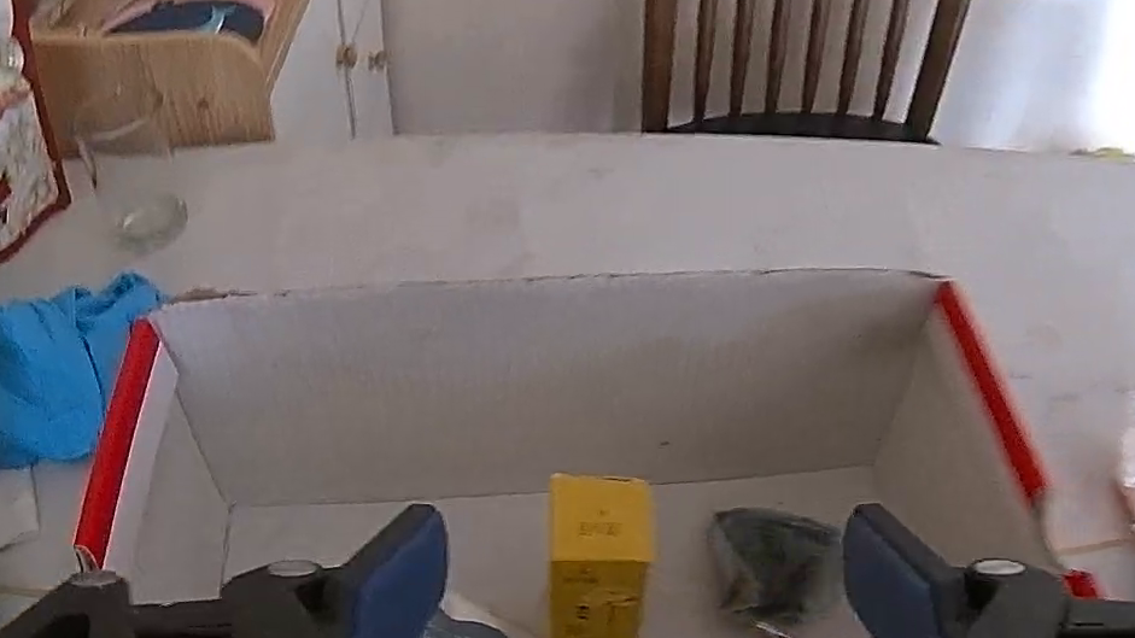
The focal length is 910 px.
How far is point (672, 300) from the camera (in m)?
0.299
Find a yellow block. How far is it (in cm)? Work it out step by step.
Position in the image: (598, 516)
Opposite edges: (550, 565), (649, 565)
Size in the image = 649 − 550 = 99 px
True size ≈ 2.9 cm
Distance = focal length × true size ÷ size in the image = 910 × 2.9 ÷ 99 = 26.7 cm
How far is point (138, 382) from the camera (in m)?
0.252
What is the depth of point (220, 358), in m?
0.283
